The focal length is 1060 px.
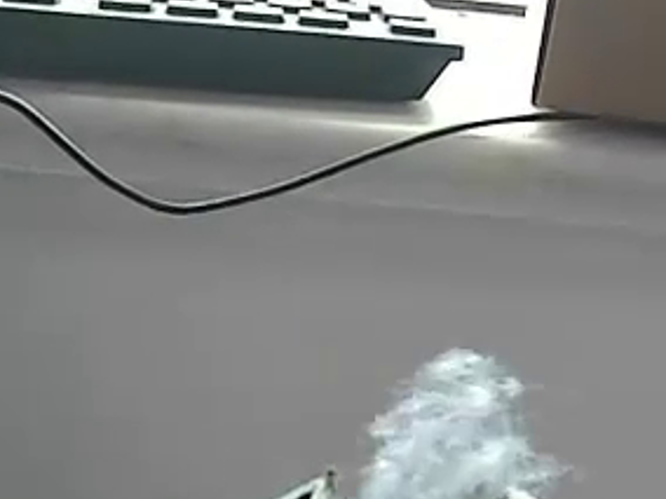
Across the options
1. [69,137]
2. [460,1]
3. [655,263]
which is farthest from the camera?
[460,1]

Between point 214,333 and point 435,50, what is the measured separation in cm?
13.2

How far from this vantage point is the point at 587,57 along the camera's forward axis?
31.8 centimetres

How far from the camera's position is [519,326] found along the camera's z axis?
38.0cm

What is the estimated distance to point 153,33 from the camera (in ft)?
1.039

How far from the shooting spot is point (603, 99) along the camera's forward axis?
0.323 m

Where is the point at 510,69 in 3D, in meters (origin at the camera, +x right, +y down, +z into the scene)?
(0.059, -0.060, 0.356)

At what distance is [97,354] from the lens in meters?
0.394

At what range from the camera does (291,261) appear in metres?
0.373

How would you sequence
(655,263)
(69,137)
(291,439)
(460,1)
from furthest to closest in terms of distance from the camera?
(460,1) > (291,439) > (655,263) > (69,137)

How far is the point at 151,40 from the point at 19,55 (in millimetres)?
37

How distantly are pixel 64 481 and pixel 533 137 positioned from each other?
0.759ft

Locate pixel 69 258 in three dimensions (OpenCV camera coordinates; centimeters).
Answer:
(-9.2, 0.4, 37.6)

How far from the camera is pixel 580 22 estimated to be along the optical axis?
1.028 feet

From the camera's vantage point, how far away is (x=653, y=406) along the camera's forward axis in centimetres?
39.2

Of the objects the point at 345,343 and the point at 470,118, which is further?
the point at 345,343

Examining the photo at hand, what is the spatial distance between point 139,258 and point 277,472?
10.4 cm

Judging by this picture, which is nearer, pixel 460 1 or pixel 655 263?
pixel 655 263

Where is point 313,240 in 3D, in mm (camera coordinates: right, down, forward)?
(-7, -3, 369)

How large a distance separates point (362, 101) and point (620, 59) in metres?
0.078

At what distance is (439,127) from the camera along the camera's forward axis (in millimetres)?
318

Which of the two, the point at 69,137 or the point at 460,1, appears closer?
the point at 69,137
